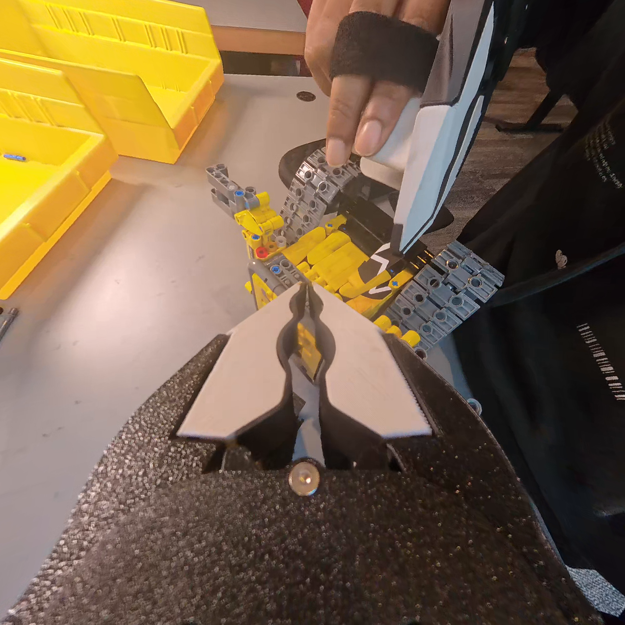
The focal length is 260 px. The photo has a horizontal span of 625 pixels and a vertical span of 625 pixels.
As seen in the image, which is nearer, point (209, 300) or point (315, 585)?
point (315, 585)

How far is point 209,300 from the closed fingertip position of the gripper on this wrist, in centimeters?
15.4

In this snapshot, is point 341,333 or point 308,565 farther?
point 341,333

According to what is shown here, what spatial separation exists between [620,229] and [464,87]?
0.13 meters

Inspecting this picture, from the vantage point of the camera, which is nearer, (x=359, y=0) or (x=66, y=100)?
(x=359, y=0)

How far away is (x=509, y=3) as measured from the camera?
0.370 ft

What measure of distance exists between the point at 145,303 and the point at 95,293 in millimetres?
49

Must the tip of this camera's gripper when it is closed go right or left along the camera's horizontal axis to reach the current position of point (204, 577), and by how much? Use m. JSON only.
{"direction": "left", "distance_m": 0.017}

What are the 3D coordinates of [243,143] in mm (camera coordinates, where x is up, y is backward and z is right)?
(255, -396, -104)

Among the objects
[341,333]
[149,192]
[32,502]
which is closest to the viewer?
[341,333]

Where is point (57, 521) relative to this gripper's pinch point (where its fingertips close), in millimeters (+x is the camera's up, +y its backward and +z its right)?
(-154, -22, -170)

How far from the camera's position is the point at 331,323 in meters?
0.10

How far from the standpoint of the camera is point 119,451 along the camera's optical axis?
0.06m

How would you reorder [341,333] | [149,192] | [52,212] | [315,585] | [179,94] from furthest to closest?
[179,94], [149,192], [52,212], [341,333], [315,585]

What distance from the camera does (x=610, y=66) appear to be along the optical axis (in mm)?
203

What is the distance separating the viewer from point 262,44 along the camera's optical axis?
1.527 ft

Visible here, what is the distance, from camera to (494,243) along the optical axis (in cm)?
26.6

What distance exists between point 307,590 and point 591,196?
25.1 cm

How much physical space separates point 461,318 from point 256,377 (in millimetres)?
127

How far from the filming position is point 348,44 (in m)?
0.12

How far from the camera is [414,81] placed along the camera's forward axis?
0.12 metres

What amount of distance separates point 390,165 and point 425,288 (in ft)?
0.23

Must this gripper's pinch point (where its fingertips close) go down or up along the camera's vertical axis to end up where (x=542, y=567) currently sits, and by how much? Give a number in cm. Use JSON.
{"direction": "down", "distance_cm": 5.7}

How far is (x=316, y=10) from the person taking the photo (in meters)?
0.14

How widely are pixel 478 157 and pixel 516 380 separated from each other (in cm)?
215.2

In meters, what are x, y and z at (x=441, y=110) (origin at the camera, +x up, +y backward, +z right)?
(0.086, -0.112, 0.055)

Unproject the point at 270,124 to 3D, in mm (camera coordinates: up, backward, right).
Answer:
(307, -427, -69)
